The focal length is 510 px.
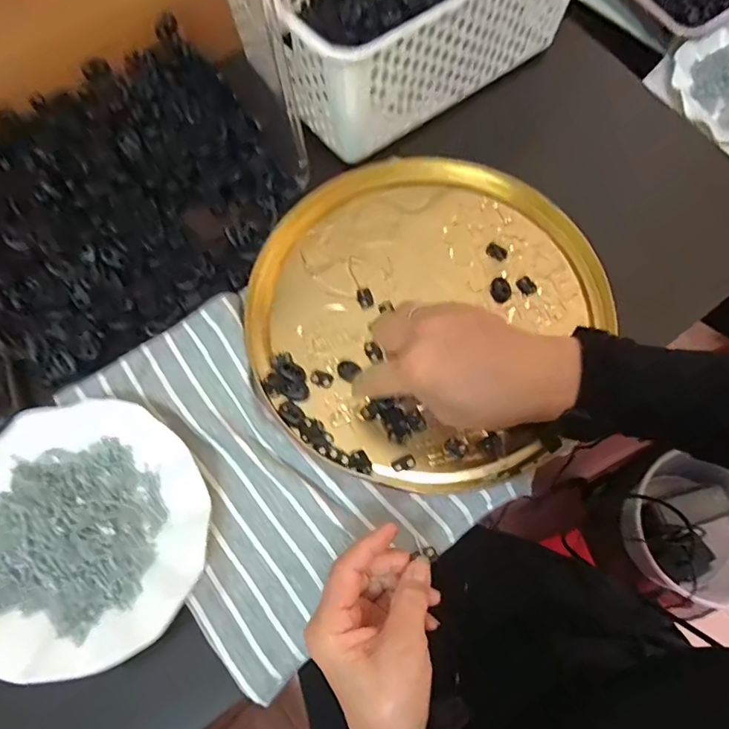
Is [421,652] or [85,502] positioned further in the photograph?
[85,502]

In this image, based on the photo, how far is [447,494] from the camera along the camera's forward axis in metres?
0.38

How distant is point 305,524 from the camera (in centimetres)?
37.2

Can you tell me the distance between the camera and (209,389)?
41.7 centimetres

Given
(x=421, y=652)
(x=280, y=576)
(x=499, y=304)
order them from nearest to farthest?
(x=421, y=652), (x=280, y=576), (x=499, y=304)

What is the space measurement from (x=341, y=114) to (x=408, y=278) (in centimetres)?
14.4

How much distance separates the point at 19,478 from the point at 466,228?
40.8 centimetres

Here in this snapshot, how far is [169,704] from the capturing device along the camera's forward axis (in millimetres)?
381

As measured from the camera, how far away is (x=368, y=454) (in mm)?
392

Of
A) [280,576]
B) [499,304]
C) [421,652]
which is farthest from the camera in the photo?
[499,304]

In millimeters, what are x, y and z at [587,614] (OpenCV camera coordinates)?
(205, 231, 432)

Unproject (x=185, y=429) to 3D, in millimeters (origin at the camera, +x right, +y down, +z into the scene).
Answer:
(-139, 54, 402)

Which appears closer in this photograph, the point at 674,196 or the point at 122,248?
the point at 122,248

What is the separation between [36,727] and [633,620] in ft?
1.56

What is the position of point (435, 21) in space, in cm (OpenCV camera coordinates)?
(5.7, -26.0, 44.8)

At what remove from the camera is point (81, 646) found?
32.4cm

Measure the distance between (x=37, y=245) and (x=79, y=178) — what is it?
7.0cm

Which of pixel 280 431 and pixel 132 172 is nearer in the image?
pixel 280 431

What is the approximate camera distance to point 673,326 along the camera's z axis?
2.174ft

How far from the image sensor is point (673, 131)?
22.45 inches

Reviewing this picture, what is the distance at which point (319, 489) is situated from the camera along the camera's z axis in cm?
38.1

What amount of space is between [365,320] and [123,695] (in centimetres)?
35.3

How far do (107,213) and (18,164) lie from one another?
0.07 metres
